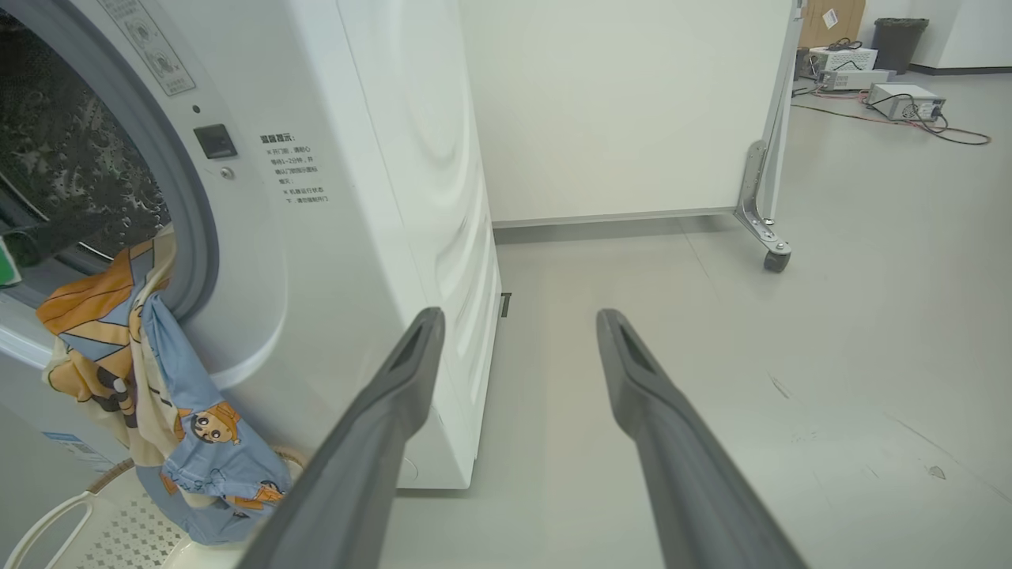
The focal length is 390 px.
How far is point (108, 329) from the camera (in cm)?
32.8
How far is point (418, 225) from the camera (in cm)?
35.2
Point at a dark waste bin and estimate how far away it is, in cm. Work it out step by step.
Location: (897, 30)
Endpoints: (873, 42), (916, 47)
Apparent span = √((916 - 873)² + (47 - 42)²) = 43 px
Physical span ≈ 22.2 cm
Depth = focal length × physical span / apparent span = 390 × 22.2 / 43 = 201.3 cm
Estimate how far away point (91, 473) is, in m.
0.559
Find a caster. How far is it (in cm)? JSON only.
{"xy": [775, 263], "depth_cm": 79.7}
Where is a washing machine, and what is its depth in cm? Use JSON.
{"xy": [254, 121], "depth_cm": 22.5}
